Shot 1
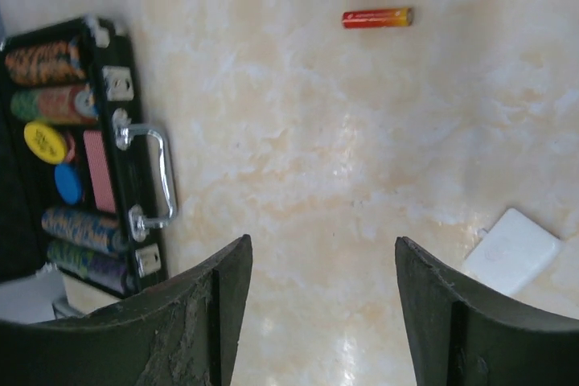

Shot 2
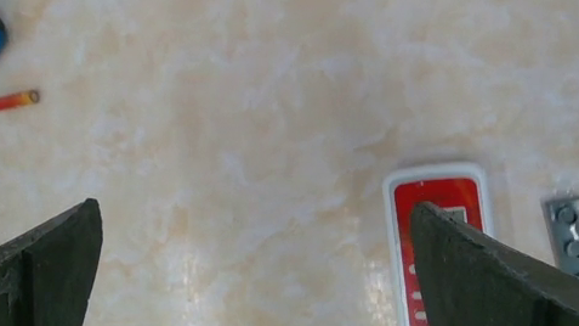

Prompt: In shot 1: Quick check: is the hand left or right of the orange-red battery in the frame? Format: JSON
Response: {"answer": "left"}

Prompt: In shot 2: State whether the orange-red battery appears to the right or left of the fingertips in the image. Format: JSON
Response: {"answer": "left"}

